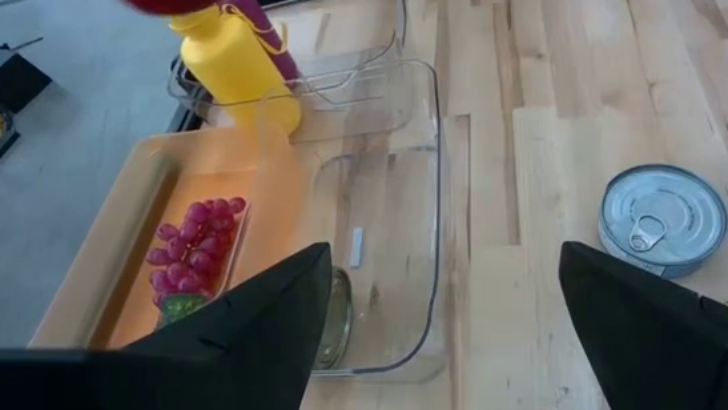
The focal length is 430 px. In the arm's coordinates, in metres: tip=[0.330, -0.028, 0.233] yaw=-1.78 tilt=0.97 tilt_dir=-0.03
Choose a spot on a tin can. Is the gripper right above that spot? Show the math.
Tin can: pixel (664, 217)
Spot straight below the gripper: (512, 399)
Gap right in the image ≈ 0.130 m
Gap up in the image ≈ 0.114 m
Image right, in the arm's axes = (cos(yaw), sin(yaw)) = (cos(-1.78), sin(-1.78)) = (-0.208, -0.978)
Image up, in the arm's axes = (-sin(yaw), cos(yaw)) = (0.978, -0.208)
Move = gap right × image right + gap up × image up = 0.130 × (-0.208, -0.978) + 0.114 × (0.978, -0.208) = (0.084, -0.151) m
New position = tip + move = (0.330, -0.028) + (0.084, -0.151) = (0.414, -0.179) m
Distance to move = √(0.084² + (-0.151)²) = 0.173 m
Lined up (within 0.02 m)? 0.173 ≥ 0.02, so no
